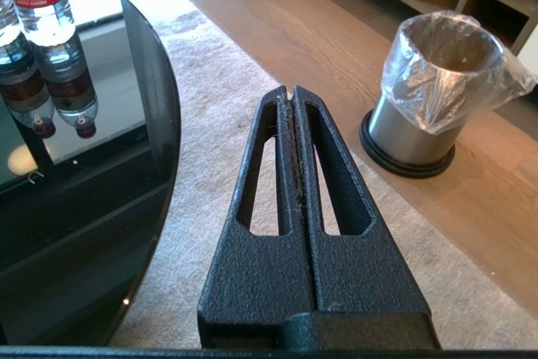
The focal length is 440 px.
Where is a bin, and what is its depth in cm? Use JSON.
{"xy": [455, 75], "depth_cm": 78.6}
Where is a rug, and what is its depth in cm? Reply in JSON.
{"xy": [482, 321], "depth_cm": 80.1}
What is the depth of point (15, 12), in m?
0.534
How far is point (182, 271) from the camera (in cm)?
83.5
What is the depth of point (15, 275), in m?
0.354
